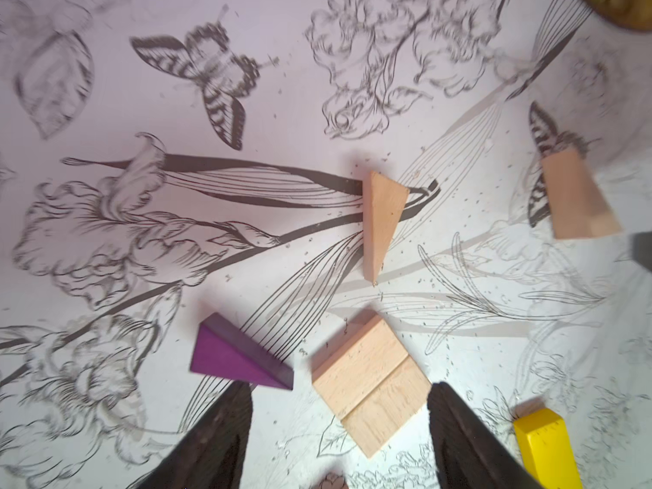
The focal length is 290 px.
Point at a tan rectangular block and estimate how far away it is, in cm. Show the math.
Pixel: (397, 397)
Edge pixels: (354, 440), (423, 374)
Size in pixels = √((423 - 354)² + (440 - 374)²) = 95 px
Real size ≈ 5.8 cm
Distance = focal length × real size / size in pixels = 290 × 5.8 / 95 = 17.7 cm
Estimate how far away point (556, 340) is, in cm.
22.0
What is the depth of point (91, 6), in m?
0.191
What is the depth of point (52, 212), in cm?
18.1
